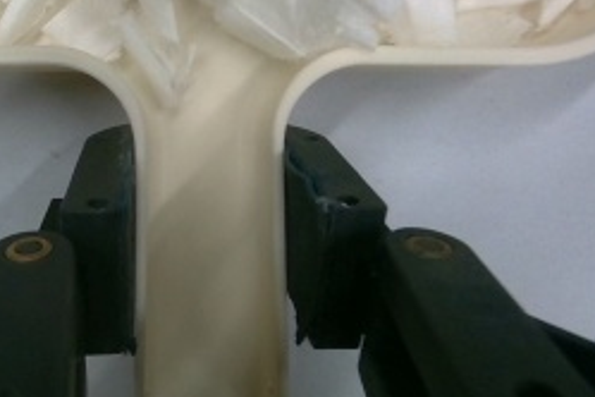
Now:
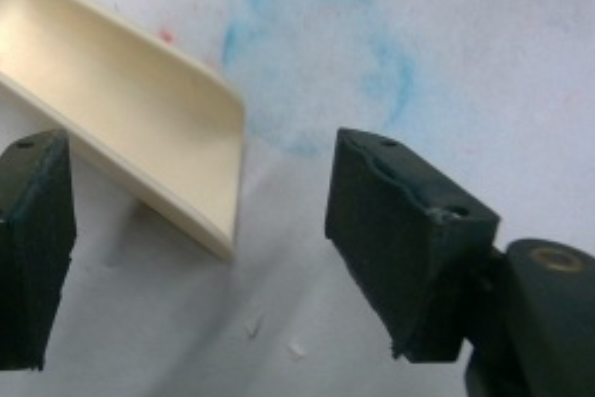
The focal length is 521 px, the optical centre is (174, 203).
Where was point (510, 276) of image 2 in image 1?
on the gripper
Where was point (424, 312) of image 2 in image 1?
on the gripper
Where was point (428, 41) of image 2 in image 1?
out of view
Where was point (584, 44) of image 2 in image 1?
out of view
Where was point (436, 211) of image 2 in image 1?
on the gripper
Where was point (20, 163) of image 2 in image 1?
on the gripper
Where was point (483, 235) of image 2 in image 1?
on the gripper
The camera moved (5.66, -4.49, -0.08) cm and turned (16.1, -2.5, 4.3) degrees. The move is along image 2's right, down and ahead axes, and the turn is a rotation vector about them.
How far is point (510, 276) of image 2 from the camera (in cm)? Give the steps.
In image 1: it moves with the camera, so can't triangulate
Depth by eye ≈ 6.4 cm
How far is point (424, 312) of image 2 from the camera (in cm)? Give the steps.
In image 1: it moves with the camera, so can't triangulate
Depth by eye ≈ 7.0 cm
